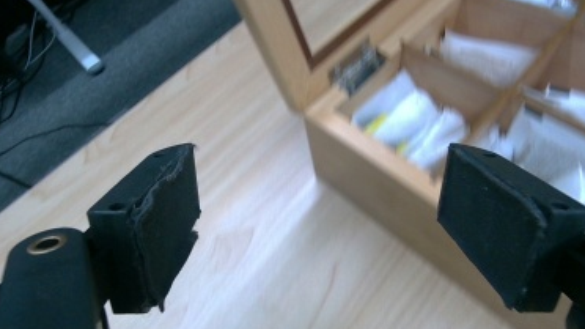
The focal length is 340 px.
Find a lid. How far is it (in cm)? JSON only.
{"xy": [310, 21], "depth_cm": 35.4}
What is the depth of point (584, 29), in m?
0.198
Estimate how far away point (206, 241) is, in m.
0.248
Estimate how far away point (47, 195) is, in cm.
29.1
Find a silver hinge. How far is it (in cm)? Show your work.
Pixel: (353, 73)
Edge pixels: (348, 58), (367, 77)
Size in the image = sqrt((367 - 348)^2 + (77 - 58)^2) = 27 px
Physical size ≈ 1.6 cm
Distance from the camera = focal length * physical size / size in the image = 340 * 1.6 / 27 = 20.1 cm
